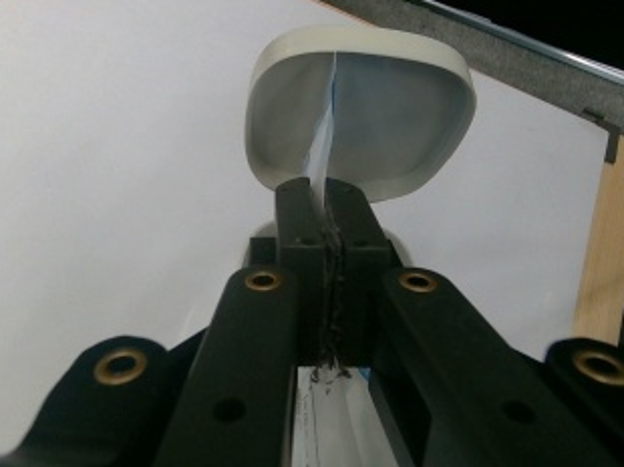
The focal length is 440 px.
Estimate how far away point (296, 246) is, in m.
0.088
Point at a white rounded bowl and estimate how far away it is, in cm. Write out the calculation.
Pixel: (383, 113)
Opposite edges: (248, 97), (467, 127)
Span in pixels = sqrt((467 - 248)^2 + (127 - 97)^2) = 221 px
True span: about 7.5 cm
Depth = focal length * true span / span in pixels = 440 * 7.5 / 221 = 14.9 cm
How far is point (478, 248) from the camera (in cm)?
30.6
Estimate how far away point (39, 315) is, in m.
0.254
